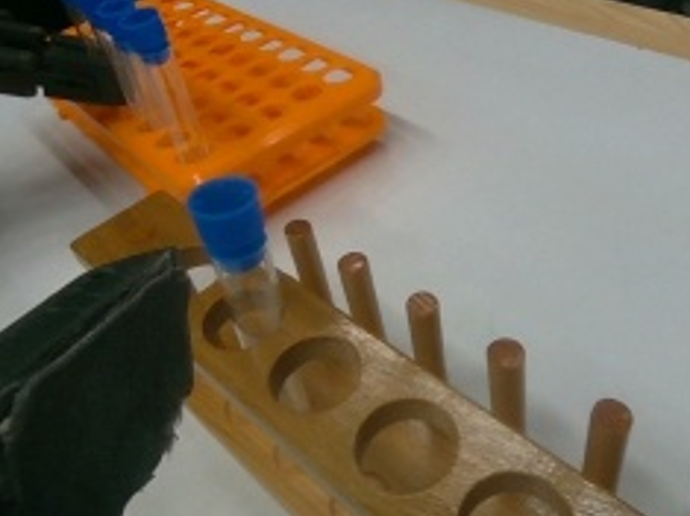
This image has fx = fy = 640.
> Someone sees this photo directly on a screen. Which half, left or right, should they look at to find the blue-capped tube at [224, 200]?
left
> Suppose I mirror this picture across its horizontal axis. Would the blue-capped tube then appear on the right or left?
left
